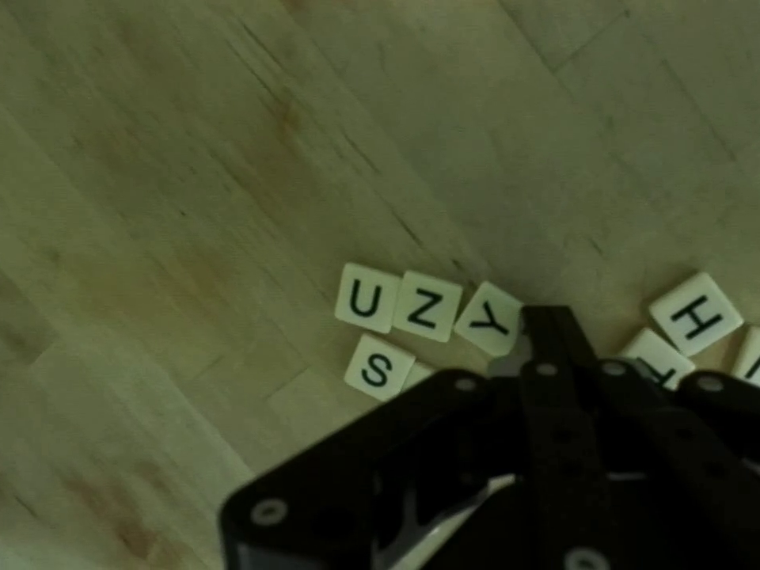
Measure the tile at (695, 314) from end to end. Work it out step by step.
Actual size ≈ 1.9 cm
Edges: (666, 334), (725, 295)
Apparent size = sqrt((725 - 666)^2 + (334 - 295)^2) = 71 px
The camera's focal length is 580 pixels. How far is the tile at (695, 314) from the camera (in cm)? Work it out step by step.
Distance = focal length * actual size / apparent size = 580 * 1.9 / 71 = 15.5 cm
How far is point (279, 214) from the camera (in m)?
0.184
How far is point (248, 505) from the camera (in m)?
0.087
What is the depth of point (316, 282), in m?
0.187
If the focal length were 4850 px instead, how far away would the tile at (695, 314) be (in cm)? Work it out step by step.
Distance = focal length * actual size / apparent size = 4850 * 1.9 / 71 = 129.8 cm
